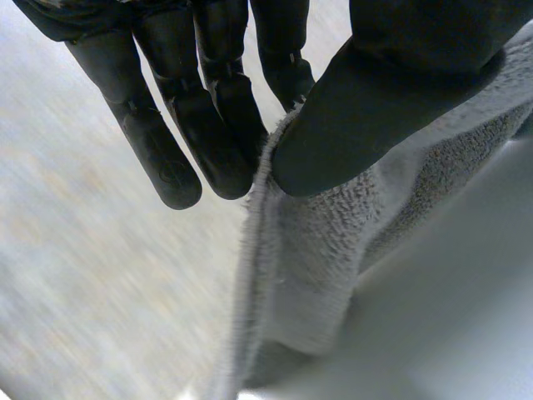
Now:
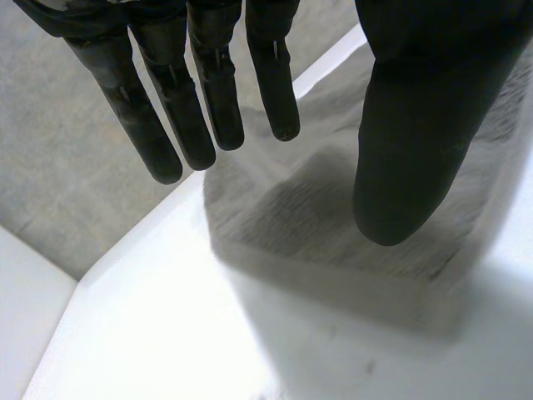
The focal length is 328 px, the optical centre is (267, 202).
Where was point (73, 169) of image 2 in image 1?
[117, 346]
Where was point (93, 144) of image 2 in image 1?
[139, 318]
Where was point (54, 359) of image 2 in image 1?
out of view
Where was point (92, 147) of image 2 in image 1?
[138, 321]
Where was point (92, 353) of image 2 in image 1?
out of view
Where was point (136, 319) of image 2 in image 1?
out of view
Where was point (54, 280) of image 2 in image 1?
out of view
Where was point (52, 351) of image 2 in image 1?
out of view
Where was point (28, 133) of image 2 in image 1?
[78, 311]
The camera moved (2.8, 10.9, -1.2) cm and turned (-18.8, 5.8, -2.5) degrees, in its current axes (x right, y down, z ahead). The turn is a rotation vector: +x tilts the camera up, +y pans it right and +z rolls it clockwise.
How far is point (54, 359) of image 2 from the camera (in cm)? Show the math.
Same point in image 1: out of view, so can't triangulate
Depth: about 39.4 cm
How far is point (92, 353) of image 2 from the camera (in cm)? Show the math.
Same point in image 1: out of view, so can't triangulate
Depth: about 33.0 cm
